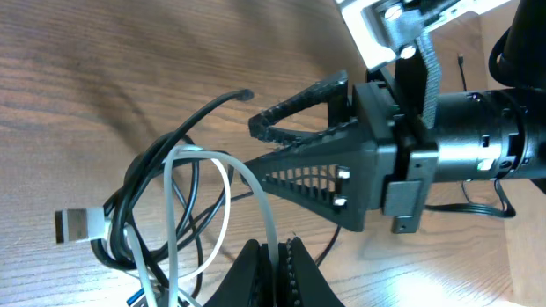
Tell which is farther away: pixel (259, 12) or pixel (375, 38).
pixel (259, 12)
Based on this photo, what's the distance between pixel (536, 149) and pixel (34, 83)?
around 40.4 cm
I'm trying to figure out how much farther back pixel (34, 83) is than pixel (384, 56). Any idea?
around 14.3 cm
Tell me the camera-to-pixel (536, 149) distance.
around 15.5 cm
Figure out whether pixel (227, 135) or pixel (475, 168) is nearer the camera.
pixel (475, 168)
